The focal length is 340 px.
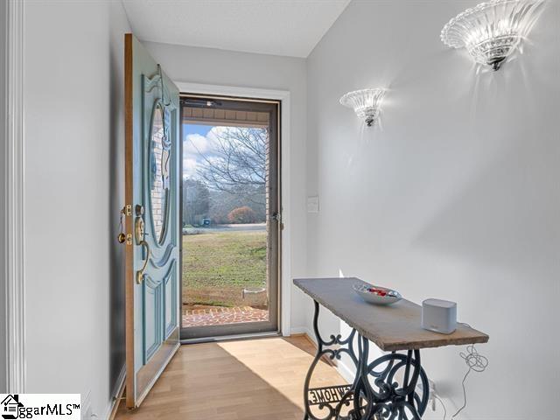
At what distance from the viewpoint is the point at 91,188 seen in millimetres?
1678

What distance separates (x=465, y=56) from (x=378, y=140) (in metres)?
0.71

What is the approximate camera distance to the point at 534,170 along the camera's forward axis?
110 centimetres

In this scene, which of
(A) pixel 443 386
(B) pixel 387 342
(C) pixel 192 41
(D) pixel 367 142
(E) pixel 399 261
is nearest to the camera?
(B) pixel 387 342

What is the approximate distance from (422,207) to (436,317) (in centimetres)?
68

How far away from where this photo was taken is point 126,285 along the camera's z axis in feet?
6.53

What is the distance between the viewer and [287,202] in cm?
323

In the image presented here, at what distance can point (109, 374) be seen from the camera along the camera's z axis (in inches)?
80.7

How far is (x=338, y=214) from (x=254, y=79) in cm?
154

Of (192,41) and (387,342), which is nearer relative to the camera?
(387,342)

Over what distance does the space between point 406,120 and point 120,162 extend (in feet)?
5.93

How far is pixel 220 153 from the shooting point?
3.22m

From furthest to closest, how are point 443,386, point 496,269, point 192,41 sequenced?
1. point 192,41
2. point 443,386
3. point 496,269

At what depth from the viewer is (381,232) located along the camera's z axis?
6.54 feet

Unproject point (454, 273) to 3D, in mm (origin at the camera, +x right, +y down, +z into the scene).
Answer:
(731, 266, 1440)

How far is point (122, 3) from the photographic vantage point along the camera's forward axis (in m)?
2.40

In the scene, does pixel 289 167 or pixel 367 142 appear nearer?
pixel 367 142

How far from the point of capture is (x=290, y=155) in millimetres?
3234

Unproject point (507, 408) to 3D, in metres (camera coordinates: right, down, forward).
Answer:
(0.79, 0.69, 1.19)

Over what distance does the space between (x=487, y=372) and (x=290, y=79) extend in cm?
279

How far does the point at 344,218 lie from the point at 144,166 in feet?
4.58

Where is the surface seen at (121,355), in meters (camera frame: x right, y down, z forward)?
(-1.10, 1.01, 2.38)

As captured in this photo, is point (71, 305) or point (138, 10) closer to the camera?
point (71, 305)
